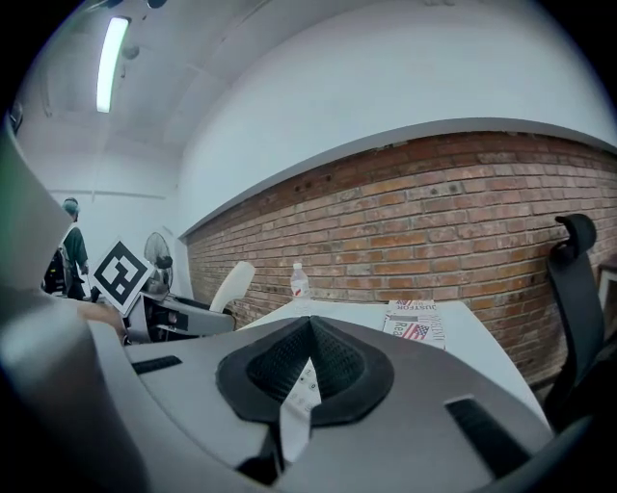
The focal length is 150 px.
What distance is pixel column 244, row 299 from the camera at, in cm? 110.6
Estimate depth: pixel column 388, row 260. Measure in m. 0.568
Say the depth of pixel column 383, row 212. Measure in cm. 57.4
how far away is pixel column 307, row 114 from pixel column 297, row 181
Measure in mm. 363
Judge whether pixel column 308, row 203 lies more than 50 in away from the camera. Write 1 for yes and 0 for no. 0
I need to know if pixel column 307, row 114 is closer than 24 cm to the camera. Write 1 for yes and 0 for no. 0
